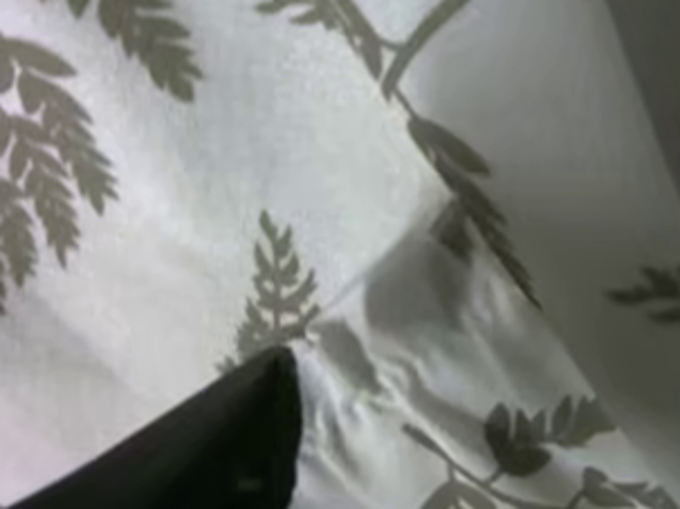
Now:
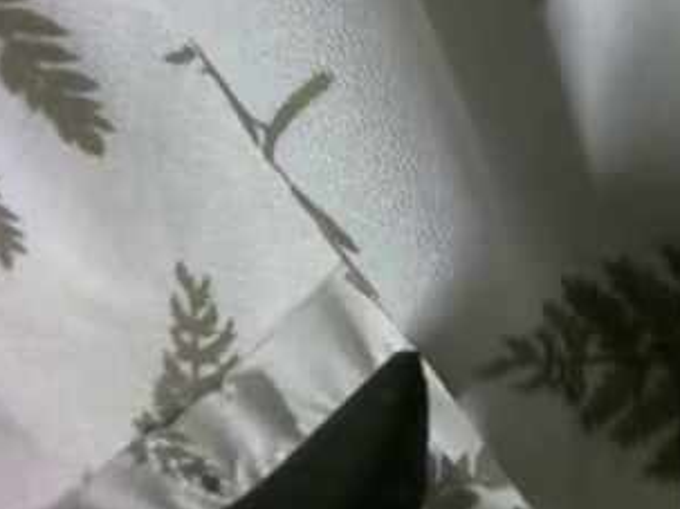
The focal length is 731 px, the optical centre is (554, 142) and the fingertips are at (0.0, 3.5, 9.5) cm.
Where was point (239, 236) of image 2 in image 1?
[321, 188]
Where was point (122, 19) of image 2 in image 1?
out of view
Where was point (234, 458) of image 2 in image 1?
[313, 406]
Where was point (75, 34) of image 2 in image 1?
out of view
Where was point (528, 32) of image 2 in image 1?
out of view
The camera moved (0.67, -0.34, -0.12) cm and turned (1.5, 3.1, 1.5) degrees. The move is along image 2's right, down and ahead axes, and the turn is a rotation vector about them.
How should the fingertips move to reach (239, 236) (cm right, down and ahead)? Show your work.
Match in image 1: (321, 188)
Lens distortion: small
Corrected for the turn = (321, 188) rotated by (-1.5, -3.1, -1.5) degrees = (278, 215)
Shift in x = 278 − 239 = 39 px
Pixels from centre = 278 − 554 = -276 px
Depth = (focal length × move right − pixels from centre × move ahead) ÷ shift = (731 × 0.67 − (-276) × (-0.12)) ÷ 39 = (489.77 − 33.12) ÷ 39 = 456.65 ÷ 39 = 11.7 cm
Right of the camera = (x − centre x) × depth ÷ focal length = (239 − 554) × 11.7 ÷ 731 = -5.0 cm
Down from the camera = (y − centre y) × depth ÷ focal length = (236 − 142) × 11.7 ÷ 731 = 1.5 cm
Offset = (right, down, depth) − fingertips = (-5.0, 1.5, 11.7) − (0.0, 3.5, 9.5) = (-5.0, -2.0, 2.2) cm
Between the fingers? no
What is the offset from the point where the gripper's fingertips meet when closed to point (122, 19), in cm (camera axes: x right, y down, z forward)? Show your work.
Match in image 1: out of view, so can't triangulate
Depth ≈ 10.0 cm
Right of the camera = (x − centre x) × depth ÷ focal length = (122 − 554) × 10.0 ÷ 731 = -5.9 cm
Down from the camera = (y − centre y) × depth ÷ focal length = (19 − 142) × 10.0 ÷ 731 = -1.7 cm
Offset = (right, down, depth) − fingertips = (-5.9, -1.7, 10.0) − (0.0, 3.5, 9.5) = (-5.9, -5.2, 0.5) cm
Between the fingers? no
